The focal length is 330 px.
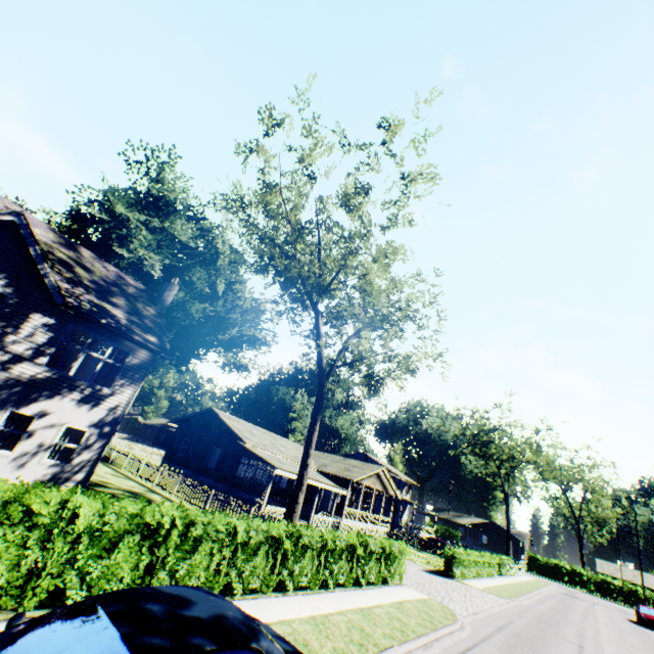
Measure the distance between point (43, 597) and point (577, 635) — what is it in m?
25.2

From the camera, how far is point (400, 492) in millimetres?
55812

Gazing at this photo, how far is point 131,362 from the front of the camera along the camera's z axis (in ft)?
53.0

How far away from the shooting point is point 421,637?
9898mm

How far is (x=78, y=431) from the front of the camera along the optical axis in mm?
14648

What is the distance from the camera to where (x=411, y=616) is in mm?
11539

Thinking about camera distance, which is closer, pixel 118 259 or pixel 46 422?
pixel 46 422

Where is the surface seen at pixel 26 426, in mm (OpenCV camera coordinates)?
(-12230, 4049, 13289)

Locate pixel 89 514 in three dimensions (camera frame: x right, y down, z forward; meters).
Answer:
(-4.48, 3.53, 6.16)

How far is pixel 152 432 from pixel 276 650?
80.9 metres

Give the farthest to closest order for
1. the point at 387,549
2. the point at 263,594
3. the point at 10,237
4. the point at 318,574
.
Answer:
the point at 387,549, the point at 10,237, the point at 318,574, the point at 263,594

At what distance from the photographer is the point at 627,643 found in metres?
20.1

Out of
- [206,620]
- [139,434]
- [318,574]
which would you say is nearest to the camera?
[206,620]

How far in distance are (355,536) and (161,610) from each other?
461 inches

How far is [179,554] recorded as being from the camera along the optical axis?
7449mm

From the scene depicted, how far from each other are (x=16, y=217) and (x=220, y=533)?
1396cm

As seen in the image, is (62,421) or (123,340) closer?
(62,421)

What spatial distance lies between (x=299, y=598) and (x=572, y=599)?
140ft

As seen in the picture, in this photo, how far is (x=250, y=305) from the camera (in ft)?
184

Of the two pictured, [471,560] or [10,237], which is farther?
[471,560]

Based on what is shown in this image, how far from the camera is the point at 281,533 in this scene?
974 cm

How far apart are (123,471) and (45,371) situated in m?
14.9

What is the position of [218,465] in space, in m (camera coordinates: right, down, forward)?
(-9.12, 11.60, 27.39)
